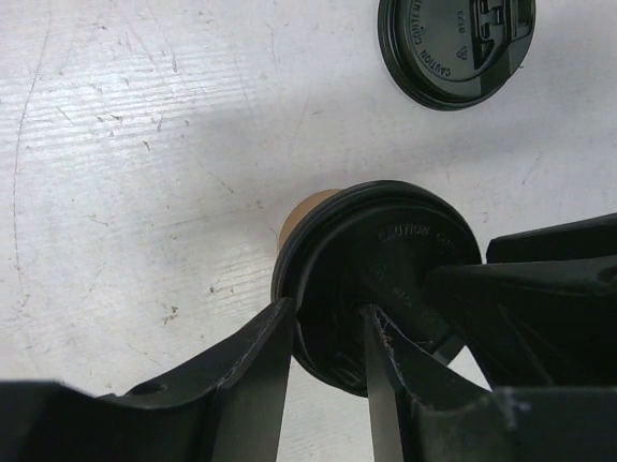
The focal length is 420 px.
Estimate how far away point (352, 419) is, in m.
0.300
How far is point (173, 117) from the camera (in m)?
0.212
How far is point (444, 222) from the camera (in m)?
0.160
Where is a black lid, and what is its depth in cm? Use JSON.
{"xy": [452, 53], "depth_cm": 22.7}
